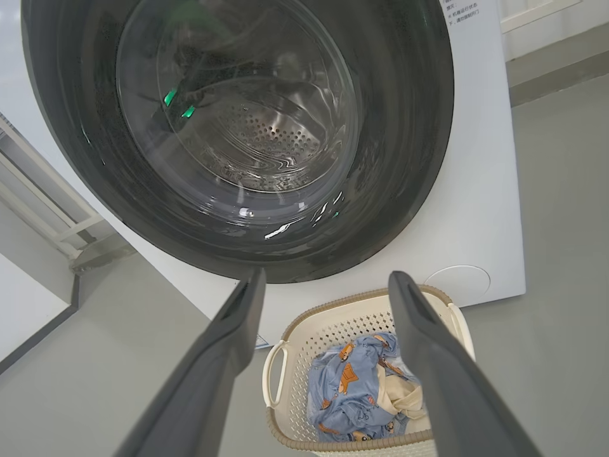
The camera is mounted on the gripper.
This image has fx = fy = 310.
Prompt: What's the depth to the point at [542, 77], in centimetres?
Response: 91.7 centimetres.

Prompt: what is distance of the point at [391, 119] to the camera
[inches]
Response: 12.7 inches.

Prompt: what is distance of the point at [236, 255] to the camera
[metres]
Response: 0.471 metres.

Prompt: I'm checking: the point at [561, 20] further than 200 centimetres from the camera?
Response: No.

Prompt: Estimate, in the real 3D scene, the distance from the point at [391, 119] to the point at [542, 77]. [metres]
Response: 0.942 metres.

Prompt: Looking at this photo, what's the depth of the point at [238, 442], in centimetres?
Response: 55.4 centimetres.

